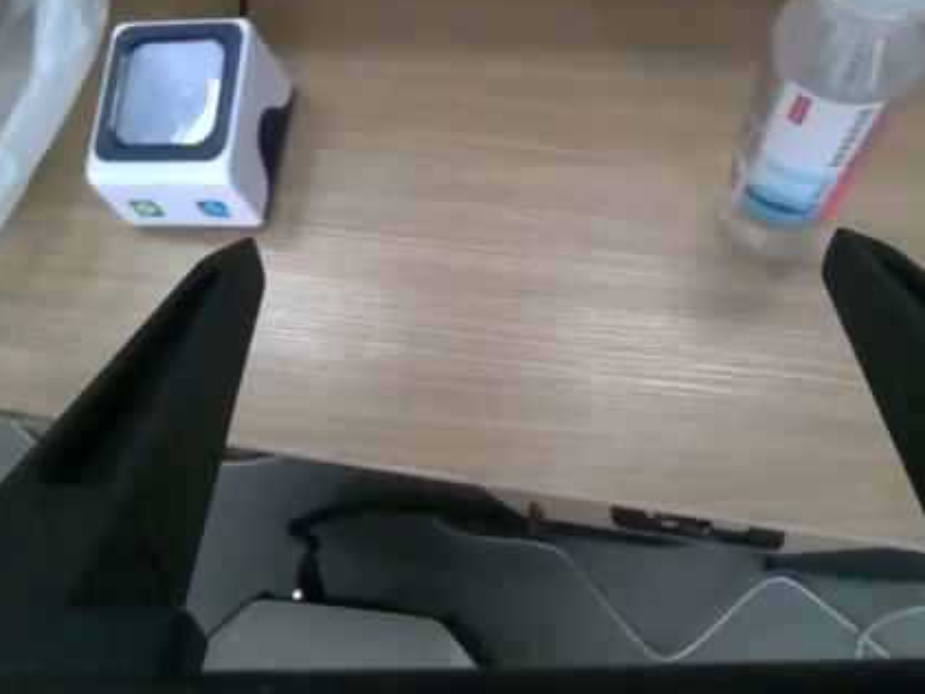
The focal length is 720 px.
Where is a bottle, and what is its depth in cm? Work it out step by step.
Location: (853, 31)
Opposite edges: (773, 35), (886, 107)
Span in pixels = sqrt((886 - 773)^2 + (107 - 35)^2) = 134 px
Real span ≈ 4.9 cm
Distance = focal length * real span / span in pixels = 720 * 4.9 / 134 = 26.3 cm
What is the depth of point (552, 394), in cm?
39.3
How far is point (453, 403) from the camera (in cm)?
39.8
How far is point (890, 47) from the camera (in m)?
0.243
